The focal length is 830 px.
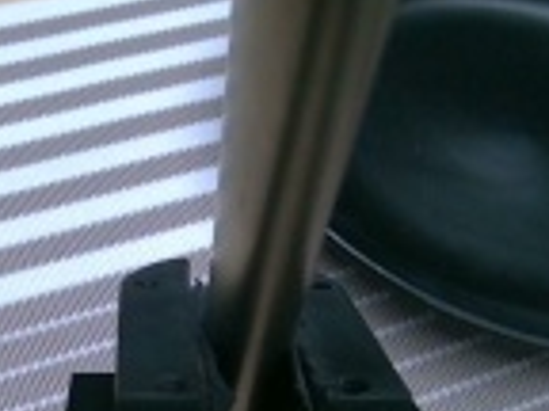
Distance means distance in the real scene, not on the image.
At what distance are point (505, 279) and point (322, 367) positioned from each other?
8.10 inches

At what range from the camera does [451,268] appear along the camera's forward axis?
27.6cm

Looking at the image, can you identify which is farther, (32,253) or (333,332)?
(32,253)

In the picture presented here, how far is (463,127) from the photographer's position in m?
0.324

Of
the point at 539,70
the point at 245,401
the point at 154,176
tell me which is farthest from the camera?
the point at 539,70

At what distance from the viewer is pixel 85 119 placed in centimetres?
31.1

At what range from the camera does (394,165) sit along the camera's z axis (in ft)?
1.004

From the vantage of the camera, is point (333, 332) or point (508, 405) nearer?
point (333, 332)

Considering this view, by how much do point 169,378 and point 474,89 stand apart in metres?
0.279

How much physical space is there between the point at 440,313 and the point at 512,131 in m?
0.088

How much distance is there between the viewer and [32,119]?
0.307 meters

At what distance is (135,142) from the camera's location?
30.7 centimetres

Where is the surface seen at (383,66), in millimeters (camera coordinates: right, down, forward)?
(41, -53, 337)

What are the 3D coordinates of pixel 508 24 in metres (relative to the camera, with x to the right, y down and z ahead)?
(0.093, -0.072, 0.362)

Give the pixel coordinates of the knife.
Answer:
(299,81)

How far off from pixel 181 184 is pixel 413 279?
9.1cm

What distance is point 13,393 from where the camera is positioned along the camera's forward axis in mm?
233

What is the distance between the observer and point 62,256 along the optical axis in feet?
0.879
